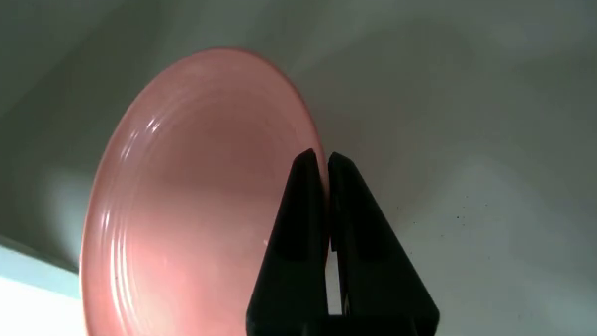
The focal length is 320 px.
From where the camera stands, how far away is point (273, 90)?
0.464ft

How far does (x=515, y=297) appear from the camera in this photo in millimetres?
142

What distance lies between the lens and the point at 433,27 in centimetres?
24.7

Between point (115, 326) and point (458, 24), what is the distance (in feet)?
0.98

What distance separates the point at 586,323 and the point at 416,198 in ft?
0.28

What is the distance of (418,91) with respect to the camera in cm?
22.2

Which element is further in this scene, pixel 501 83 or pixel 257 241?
pixel 501 83

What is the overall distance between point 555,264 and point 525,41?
5.94 inches

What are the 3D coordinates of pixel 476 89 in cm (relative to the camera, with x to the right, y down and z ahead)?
(11.5, -5.1, 20.7)

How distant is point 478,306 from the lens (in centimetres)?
14.5

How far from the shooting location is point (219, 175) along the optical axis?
17.2 centimetres

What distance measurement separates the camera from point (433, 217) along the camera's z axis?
17.3cm

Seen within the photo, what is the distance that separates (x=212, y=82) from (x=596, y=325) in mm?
199

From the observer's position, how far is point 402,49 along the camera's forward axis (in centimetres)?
24.4

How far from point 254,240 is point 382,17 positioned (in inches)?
7.18

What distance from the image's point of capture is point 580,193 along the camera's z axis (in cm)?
15.4

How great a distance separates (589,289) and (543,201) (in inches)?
1.66

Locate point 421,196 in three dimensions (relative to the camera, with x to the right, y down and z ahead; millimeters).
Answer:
(70, 16, 182)

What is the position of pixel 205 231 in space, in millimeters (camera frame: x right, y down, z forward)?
(-50, 34, 173)
